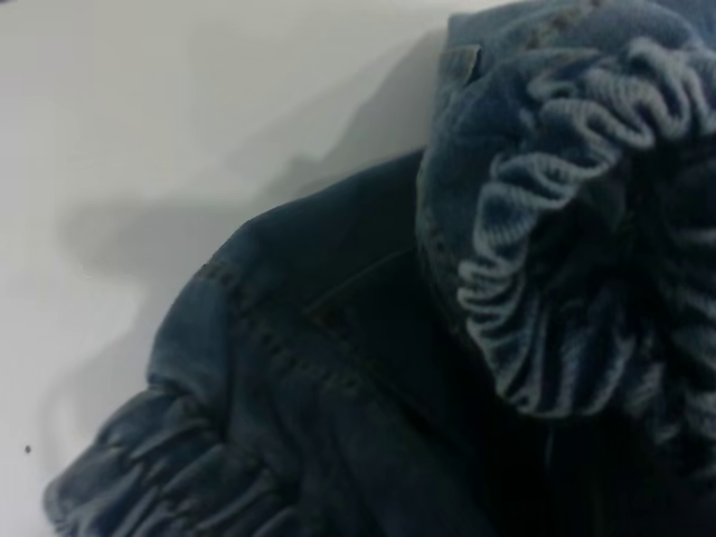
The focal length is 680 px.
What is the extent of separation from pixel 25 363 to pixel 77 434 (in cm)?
3.4

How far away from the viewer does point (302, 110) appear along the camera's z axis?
11.64 inches

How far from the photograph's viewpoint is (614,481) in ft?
0.308

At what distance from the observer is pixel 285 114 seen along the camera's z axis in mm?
295

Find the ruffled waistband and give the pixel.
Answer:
(559,281)

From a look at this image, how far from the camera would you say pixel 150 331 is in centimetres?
27.6

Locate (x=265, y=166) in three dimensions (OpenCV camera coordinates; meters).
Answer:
(-0.042, -0.047, 0.290)

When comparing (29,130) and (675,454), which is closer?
(675,454)

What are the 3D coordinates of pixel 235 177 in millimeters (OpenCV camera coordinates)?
(-55, -42, 288)

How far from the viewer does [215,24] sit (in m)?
0.291

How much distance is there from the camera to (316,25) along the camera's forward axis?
302 mm

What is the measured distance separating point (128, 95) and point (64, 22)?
0.043 meters

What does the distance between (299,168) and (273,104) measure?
0.098ft

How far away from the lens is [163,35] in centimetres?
28.6

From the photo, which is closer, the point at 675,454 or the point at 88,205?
the point at 675,454

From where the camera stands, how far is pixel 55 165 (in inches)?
10.96

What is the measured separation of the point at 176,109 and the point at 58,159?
0.167 feet
